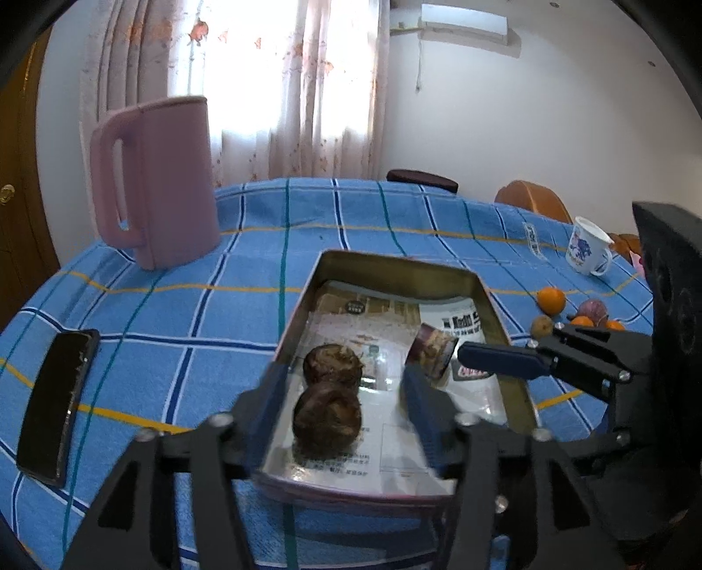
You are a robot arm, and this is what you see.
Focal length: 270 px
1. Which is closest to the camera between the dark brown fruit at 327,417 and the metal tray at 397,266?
dark brown fruit
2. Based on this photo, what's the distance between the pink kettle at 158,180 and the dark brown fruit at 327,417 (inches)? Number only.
12.0
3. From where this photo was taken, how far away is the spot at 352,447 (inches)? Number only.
5.5
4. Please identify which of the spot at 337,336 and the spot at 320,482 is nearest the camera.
spot at 320,482
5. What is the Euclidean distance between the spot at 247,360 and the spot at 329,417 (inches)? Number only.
3.4
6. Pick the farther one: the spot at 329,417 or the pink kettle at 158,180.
pink kettle at 158,180
